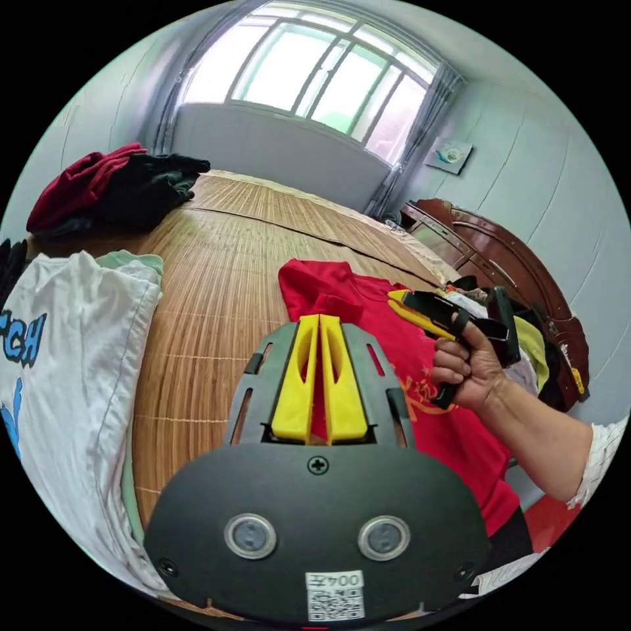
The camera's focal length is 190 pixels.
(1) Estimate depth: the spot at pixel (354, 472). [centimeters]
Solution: 4.3
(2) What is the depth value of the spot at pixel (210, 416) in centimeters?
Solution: 13.8
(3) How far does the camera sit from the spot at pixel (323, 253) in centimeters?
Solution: 48.1
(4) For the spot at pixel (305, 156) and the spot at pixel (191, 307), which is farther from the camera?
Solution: spot at pixel (305, 156)
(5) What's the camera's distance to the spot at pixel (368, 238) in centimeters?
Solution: 84.3
